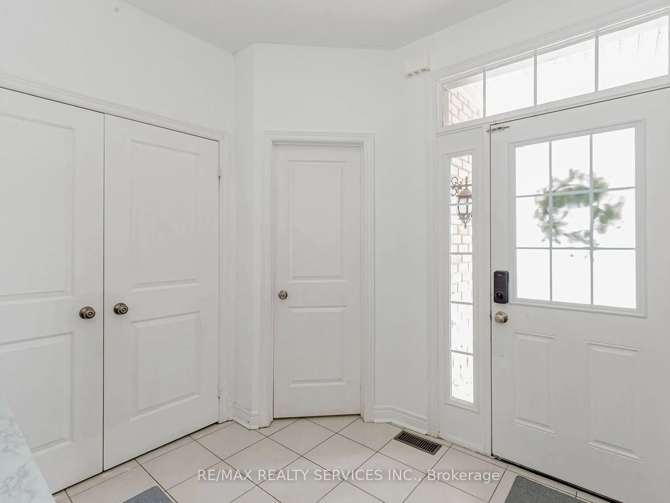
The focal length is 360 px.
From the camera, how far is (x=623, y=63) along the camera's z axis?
1690 mm

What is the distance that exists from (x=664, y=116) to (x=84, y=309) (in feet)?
9.73

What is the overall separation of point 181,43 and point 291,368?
7.48 ft

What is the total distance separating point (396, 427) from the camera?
8.01 feet

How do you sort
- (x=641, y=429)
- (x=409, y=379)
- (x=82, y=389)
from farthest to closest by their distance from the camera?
1. (x=409, y=379)
2. (x=82, y=389)
3. (x=641, y=429)

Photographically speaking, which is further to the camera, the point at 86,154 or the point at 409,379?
the point at 409,379

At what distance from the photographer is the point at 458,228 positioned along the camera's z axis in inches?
87.8

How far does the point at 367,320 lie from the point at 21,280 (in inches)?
75.7

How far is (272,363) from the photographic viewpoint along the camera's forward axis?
257 centimetres

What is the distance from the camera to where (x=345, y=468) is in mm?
2011

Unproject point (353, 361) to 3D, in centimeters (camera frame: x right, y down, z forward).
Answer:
(14, 79, 260)

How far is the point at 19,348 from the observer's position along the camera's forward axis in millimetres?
1781

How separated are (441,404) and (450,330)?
0.48 m

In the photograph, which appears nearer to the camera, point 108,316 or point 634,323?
point 634,323

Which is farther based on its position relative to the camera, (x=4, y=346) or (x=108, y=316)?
(x=108, y=316)

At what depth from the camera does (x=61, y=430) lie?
190cm

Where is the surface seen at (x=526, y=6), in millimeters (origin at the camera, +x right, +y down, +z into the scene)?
(1055, -1342, 1939)

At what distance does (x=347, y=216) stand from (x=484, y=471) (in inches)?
68.9

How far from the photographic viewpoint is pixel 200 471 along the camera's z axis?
6.61ft

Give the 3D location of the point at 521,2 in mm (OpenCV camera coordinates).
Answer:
(1034, -1374, 1953)

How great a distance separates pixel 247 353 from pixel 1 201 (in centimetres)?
155

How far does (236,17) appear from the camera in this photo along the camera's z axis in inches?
88.0

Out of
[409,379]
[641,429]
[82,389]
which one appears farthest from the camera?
[409,379]
